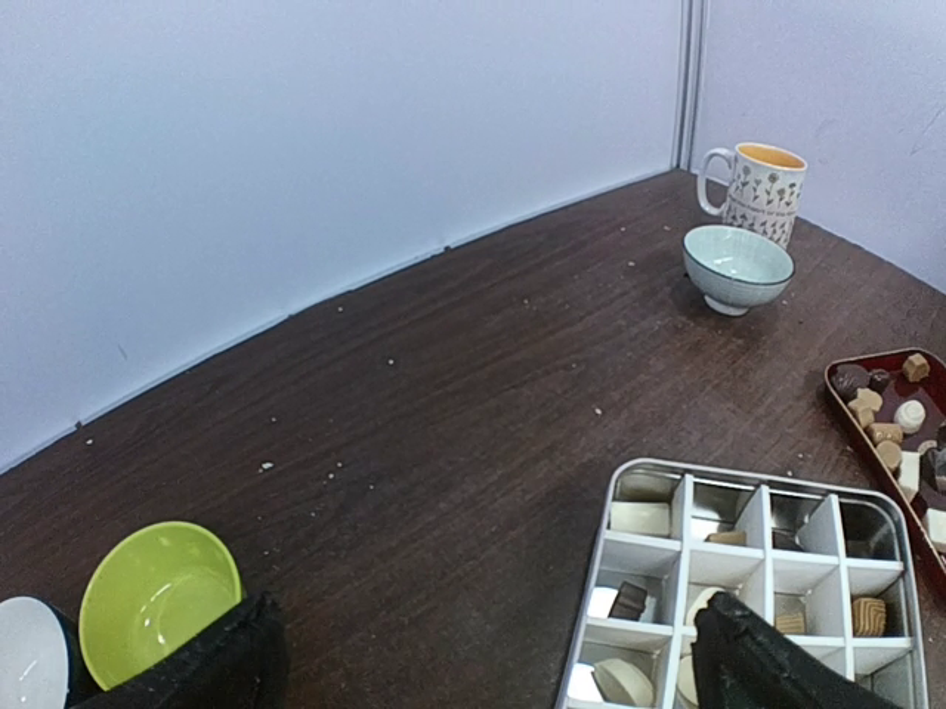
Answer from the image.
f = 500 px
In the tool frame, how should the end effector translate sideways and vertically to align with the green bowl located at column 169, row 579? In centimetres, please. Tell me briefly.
The gripper should go 20 cm left and 14 cm down.
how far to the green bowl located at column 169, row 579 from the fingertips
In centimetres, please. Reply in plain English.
Straight-line range from the fingertips to the green bowl located at column 169, row 579: 27 cm.
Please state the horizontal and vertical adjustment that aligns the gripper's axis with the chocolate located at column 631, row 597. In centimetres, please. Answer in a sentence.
It's 7 cm right and 11 cm down in the gripper's frame.
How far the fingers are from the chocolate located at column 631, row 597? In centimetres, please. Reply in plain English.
Distance from the fingertips to the chocolate located at column 631, row 597: 17 cm.
